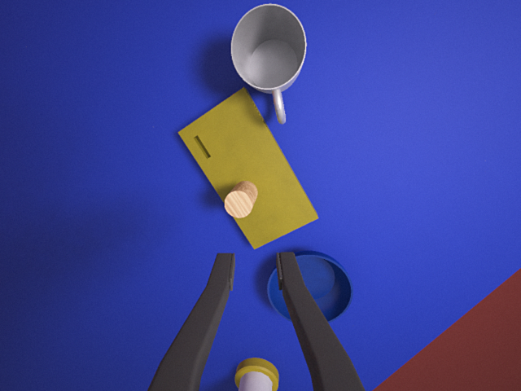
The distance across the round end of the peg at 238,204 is 3.7 centimetres.
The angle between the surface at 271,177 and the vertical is 90°.
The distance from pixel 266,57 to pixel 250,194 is 18.8 centimetres.
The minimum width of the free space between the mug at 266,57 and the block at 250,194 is 1.1 centimetres.
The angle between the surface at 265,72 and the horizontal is 0°.
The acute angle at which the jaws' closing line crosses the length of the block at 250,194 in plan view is 59°.
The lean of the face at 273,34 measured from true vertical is 5°.
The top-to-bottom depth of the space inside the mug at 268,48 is 8.9 centimetres.
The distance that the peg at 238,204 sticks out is 5.6 centimetres.
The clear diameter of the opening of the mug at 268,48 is 7.5 centimetres.
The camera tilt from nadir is 18°.
